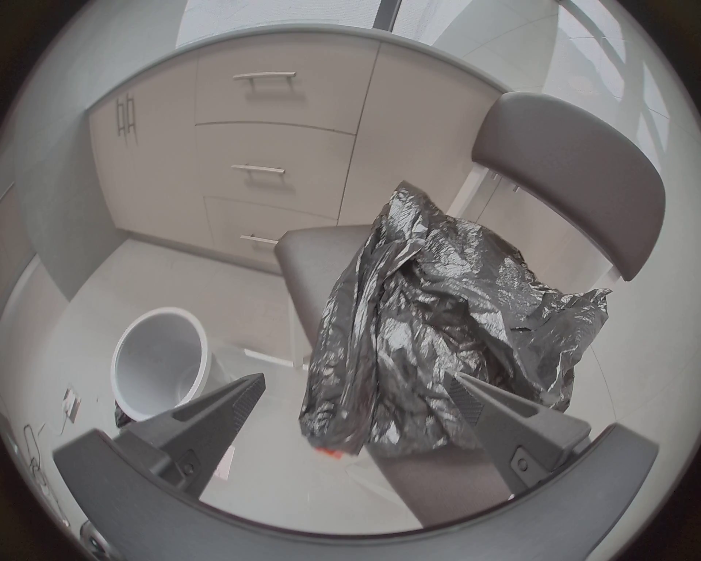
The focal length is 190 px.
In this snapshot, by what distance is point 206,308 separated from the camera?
57.9 cm

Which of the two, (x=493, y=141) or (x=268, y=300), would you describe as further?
(x=268, y=300)

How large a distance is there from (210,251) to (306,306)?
0.811 m

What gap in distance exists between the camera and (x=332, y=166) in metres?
0.413

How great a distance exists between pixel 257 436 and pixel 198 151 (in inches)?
31.13

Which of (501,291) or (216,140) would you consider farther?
(216,140)

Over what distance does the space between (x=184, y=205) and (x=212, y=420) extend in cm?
76.4

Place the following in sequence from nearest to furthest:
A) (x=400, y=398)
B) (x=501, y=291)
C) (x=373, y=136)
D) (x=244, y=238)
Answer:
(x=400, y=398) < (x=501, y=291) < (x=373, y=136) < (x=244, y=238)

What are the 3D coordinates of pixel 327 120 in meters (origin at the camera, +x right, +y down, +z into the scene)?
(-0.051, -0.351, 0.339)

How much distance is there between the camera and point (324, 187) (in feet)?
1.486

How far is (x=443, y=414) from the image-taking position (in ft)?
0.289

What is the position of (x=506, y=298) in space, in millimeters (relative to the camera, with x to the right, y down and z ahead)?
(224, 25, 223)

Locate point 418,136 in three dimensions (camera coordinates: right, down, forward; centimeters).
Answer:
(14.9, -31.6, 34.1)

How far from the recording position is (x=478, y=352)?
0.397 feet

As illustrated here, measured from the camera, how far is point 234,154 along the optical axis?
39.4 centimetres

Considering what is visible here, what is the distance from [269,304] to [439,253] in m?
0.614

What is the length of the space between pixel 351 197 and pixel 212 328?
1.981ft

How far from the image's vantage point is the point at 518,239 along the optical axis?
45.9 cm

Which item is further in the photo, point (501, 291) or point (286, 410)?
point (286, 410)

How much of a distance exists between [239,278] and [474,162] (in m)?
0.854

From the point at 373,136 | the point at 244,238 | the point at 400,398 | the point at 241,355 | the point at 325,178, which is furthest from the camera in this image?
the point at 244,238

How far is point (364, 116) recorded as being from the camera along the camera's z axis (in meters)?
0.327

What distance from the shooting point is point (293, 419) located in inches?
16.75
